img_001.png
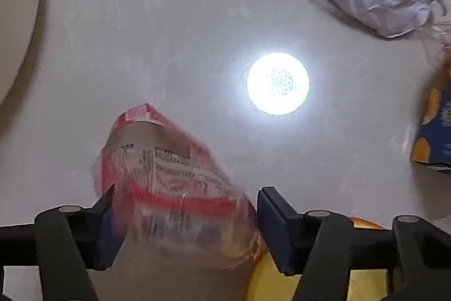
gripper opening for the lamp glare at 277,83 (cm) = 3.4
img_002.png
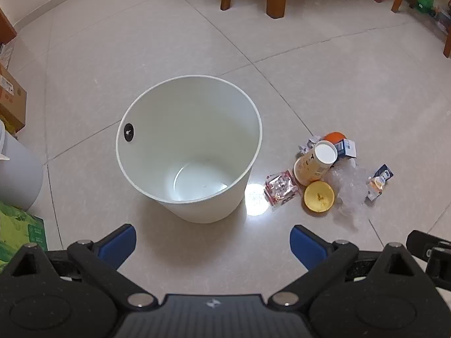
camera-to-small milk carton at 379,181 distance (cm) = 53.1
